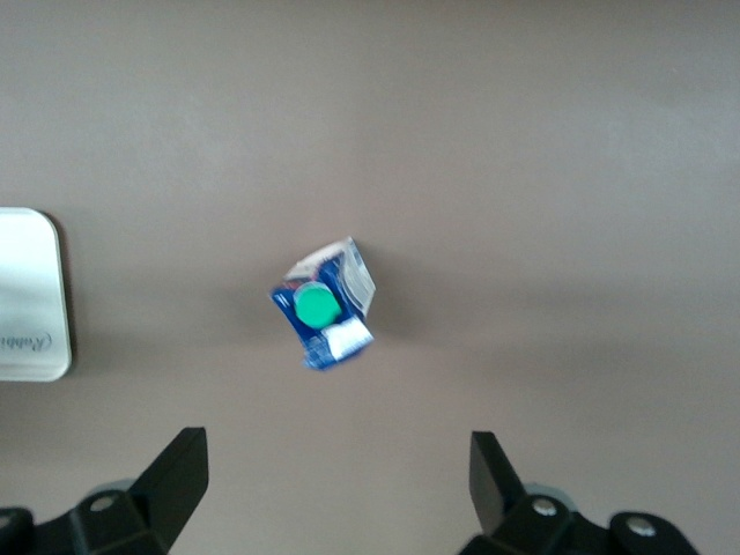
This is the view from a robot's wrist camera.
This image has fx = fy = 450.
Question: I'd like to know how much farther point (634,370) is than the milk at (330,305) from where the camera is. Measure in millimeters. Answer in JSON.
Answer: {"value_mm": 183}

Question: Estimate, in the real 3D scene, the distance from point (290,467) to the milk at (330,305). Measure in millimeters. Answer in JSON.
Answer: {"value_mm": 330}

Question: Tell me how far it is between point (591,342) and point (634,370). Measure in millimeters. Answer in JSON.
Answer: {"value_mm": 68}

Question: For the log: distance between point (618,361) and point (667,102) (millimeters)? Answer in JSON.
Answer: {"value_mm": 309}

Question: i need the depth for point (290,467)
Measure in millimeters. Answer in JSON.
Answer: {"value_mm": 599}

